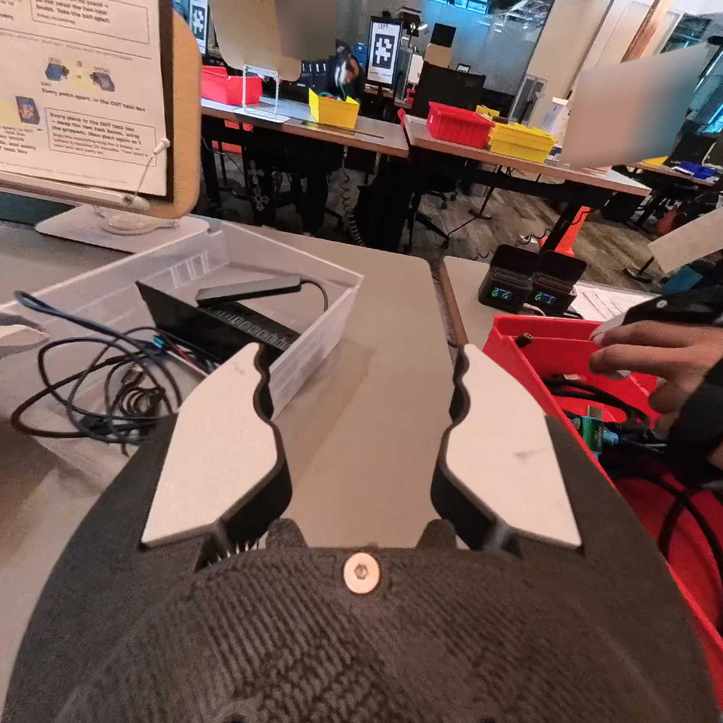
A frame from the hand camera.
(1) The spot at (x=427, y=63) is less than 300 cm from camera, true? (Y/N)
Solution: Y
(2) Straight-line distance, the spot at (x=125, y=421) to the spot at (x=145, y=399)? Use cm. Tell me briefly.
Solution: The spot at (x=125, y=421) and the spot at (x=145, y=399) sit about 3.7 cm from each other.
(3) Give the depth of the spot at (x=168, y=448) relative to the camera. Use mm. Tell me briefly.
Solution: Looking through the camera, the spot at (x=168, y=448) is about 76 mm away.
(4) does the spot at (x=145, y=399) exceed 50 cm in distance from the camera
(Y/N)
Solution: N
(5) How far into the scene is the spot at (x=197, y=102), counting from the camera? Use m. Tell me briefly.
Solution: From where the picture was taken, the spot at (x=197, y=102) is about 0.390 m away.
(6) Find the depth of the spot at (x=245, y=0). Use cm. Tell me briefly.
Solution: The spot at (x=245, y=0) lies at roughly 114.6 cm from the camera.
